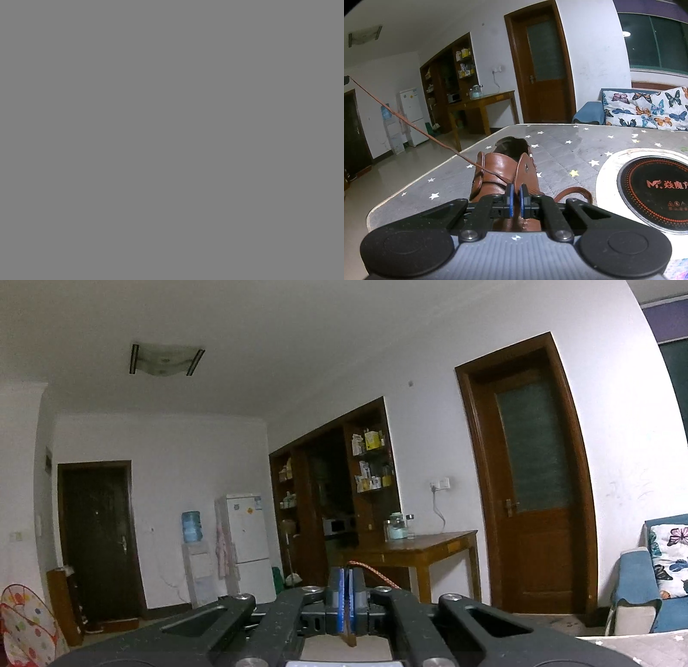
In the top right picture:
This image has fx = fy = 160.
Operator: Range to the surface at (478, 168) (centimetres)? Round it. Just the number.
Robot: 19
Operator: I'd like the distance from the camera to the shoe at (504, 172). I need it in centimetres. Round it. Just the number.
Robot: 19
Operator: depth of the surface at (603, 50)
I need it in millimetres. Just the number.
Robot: 1461
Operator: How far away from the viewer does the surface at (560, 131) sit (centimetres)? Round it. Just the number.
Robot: 55
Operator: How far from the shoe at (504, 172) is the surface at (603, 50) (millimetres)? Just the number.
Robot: 2073
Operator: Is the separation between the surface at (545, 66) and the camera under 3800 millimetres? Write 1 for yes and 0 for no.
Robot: 1
